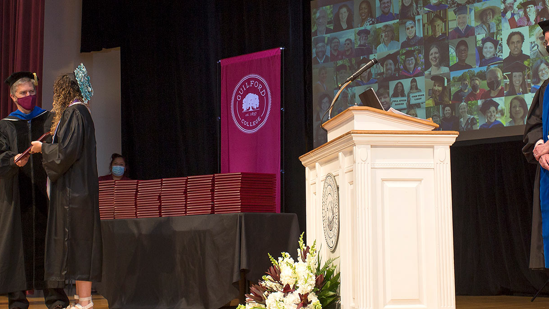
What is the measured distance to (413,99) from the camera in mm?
6917

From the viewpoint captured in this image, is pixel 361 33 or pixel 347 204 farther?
pixel 361 33

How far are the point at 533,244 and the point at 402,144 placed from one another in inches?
52.3

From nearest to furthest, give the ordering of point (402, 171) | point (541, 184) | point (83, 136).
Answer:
point (402, 171), point (541, 184), point (83, 136)

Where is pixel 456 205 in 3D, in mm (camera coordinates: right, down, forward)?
(1791, 506, 7039)

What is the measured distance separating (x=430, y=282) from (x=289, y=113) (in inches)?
211

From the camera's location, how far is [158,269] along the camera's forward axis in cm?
532

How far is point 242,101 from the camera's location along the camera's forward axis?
861 centimetres

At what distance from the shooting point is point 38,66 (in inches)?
318

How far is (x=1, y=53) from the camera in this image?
8366mm

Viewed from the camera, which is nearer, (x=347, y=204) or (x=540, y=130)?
(x=347, y=204)

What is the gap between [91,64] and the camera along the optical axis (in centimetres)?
1005

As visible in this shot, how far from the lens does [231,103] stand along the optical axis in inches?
345

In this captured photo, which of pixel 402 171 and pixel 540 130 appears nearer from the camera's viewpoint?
pixel 402 171

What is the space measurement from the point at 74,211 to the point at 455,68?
3776mm

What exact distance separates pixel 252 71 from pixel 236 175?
3658mm

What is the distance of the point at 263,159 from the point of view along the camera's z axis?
831 cm

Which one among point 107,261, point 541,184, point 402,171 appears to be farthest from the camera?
point 107,261

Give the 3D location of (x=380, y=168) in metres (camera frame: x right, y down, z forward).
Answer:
(0.44, 0.06, 2.97)

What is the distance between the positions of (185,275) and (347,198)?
236 centimetres

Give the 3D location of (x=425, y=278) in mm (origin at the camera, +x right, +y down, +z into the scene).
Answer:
(620, 511, 2958)

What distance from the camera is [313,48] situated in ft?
26.2

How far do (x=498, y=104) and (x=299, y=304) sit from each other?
393cm
